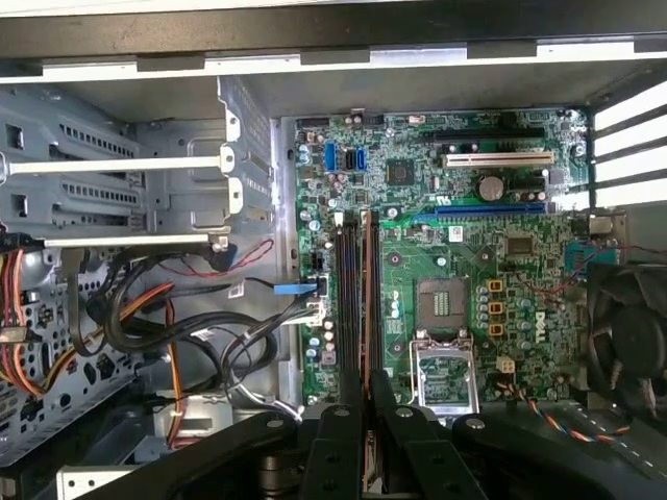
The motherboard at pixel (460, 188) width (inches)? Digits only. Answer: 9.0
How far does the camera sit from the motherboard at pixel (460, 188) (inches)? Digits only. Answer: 13.5
